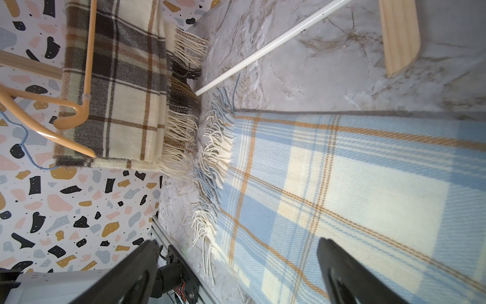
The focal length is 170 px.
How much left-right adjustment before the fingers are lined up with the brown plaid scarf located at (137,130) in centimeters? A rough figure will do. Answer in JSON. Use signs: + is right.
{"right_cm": -24}
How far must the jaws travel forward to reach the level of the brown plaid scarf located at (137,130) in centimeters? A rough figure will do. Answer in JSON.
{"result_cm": 31}
